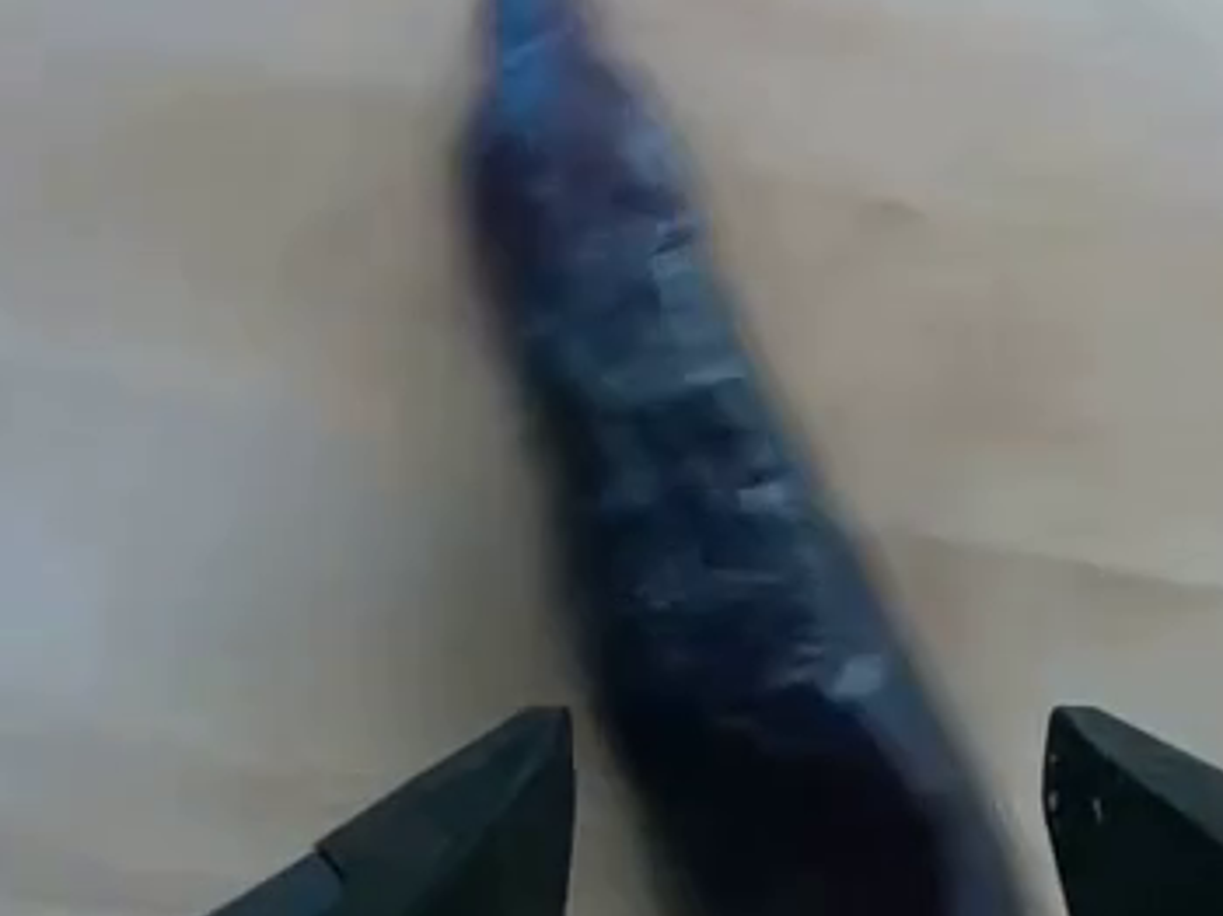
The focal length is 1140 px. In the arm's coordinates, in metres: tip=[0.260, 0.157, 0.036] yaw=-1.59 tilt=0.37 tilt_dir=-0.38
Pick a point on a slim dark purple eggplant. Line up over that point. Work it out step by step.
Slim dark purple eggplant: pixel (718, 596)
Where the gripper would land: (796, 744)
Gap right in the image ≈ -0.008 m
Gap up in the image ≈ 0.016 m
Image right, in the arm's axes = (cos(yaw), sin(yaw)) = (cos(-1.59), sin(-1.59)) = (-0.019, -1.000)
Image up, in the arm's axes = (-sin(yaw), cos(yaw)) = (1.000, -0.019)
Move = gap right · image right + gap up · image up = -0.008 · (-0.019, -1.000) + 0.016 · (1.000, -0.019) = (0.016, 0.008) m
Goal = tip + move = (0.260, 0.157) + (0.016, 0.008) = (0.276, 0.165) m
Distance to move = √(0.016² + 0.008²) = 0.018 m
Lined up already (within 0.02 m)? 0.018 < 0.02, so yes
